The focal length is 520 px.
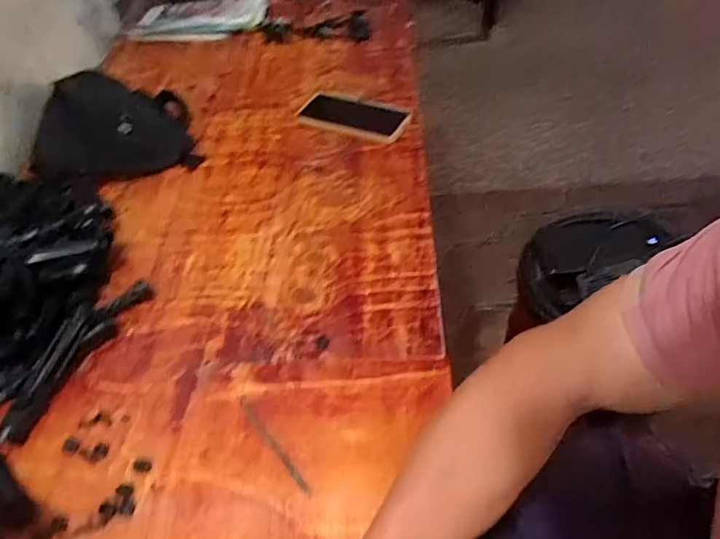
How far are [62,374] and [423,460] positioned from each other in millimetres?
382

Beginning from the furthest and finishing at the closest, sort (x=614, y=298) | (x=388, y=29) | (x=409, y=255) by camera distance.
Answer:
(x=388, y=29) → (x=409, y=255) → (x=614, y=298)

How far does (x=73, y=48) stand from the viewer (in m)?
1.010

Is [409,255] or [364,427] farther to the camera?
[409,255]

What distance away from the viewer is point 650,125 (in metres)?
1.713

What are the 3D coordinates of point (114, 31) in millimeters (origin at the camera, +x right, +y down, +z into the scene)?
(-474, -458, 1002)

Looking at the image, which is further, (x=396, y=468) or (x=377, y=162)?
(x=377, y=162)

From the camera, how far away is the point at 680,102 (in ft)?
5.681

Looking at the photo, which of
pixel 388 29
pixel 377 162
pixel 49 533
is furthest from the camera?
pixel 388 29

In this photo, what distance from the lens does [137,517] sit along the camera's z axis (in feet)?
1.409

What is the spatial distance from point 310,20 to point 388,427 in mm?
829

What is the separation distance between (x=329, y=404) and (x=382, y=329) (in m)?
0.097

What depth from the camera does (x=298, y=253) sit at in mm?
617

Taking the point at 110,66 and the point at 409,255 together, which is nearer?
the point at 409,255

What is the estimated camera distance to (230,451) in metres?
0.461

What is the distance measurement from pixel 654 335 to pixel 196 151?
65.1 cm

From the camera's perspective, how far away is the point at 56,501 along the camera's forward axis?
0.445m

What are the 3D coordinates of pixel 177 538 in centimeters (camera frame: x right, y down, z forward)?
(-14.6, 21.6, 41.8)

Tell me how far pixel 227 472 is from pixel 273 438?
0.154ft

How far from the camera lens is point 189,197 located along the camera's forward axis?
696mm

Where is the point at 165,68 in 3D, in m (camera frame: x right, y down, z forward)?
(-0.393, -0.405, 1.049)

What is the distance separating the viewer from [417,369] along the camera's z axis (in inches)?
19.74
